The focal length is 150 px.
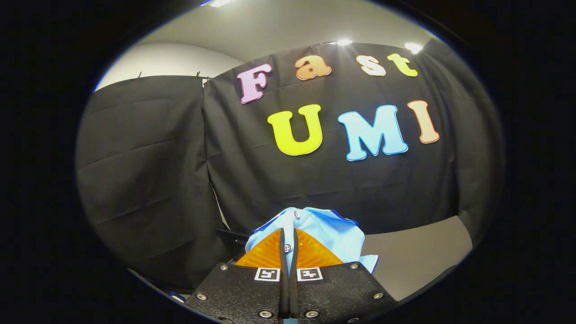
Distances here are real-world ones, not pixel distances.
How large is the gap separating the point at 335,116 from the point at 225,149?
70.5 centimetres

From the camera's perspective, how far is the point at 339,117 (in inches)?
29.24

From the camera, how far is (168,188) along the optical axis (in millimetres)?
631

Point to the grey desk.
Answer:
[419,252]

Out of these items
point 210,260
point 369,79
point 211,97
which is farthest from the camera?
point 211,97

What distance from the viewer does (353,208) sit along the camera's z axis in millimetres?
782

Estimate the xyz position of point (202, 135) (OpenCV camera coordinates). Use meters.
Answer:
(-0.626, -0.259, 0.867)

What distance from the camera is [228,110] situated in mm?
865

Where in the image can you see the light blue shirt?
[315,230]

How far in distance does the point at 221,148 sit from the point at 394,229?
4.192ft

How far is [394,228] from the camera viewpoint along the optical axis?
69.6cm

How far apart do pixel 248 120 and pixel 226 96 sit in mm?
304

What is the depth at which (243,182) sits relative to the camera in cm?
88.8

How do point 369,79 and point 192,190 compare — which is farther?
point 192,190

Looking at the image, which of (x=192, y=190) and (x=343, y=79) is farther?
(x=192, y=190)

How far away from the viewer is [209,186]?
0.85m

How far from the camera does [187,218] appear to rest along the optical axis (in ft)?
2.25

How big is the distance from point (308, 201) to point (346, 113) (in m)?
0.62

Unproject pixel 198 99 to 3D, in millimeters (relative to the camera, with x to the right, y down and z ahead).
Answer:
(-731, -617, 857)
